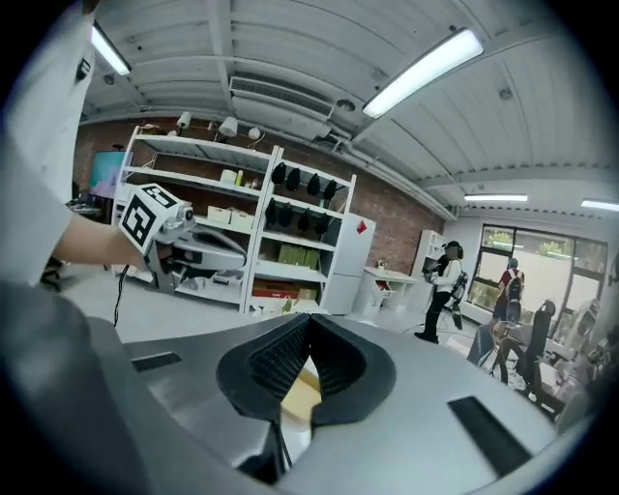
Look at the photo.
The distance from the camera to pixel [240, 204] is 2017 mm.
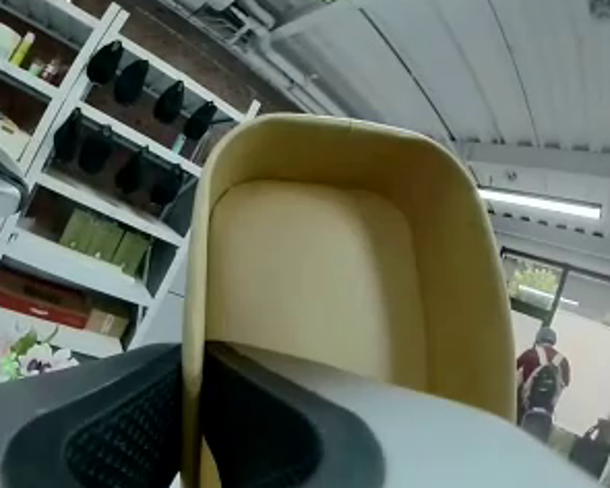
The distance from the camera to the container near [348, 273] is 170 mm.
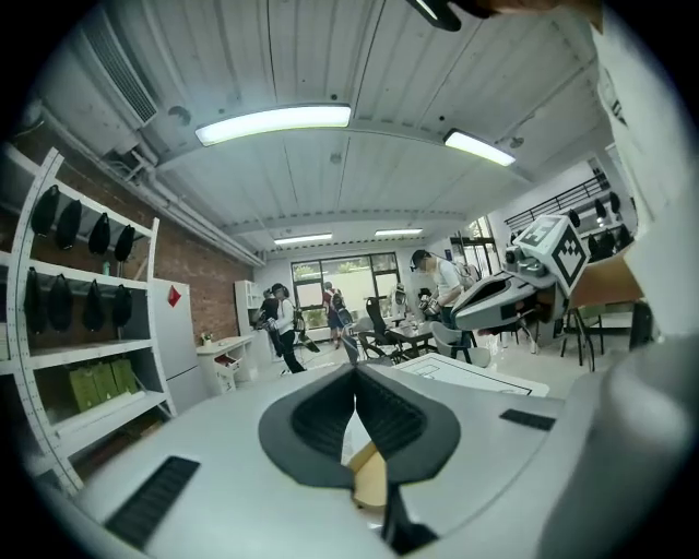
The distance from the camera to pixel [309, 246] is 4826 mm.
